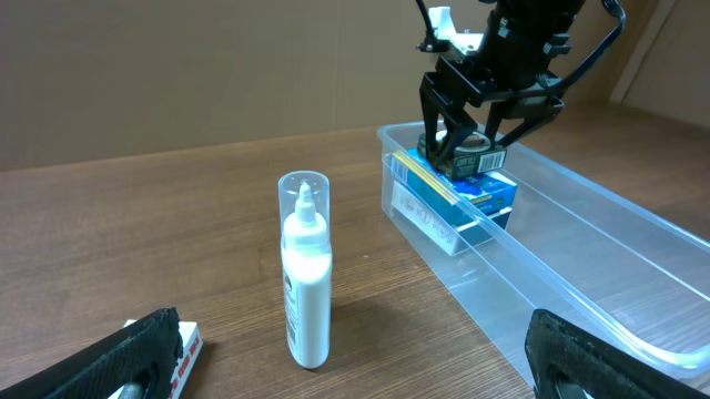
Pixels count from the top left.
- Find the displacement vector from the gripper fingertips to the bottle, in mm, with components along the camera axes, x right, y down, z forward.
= (-27, -41, 107)
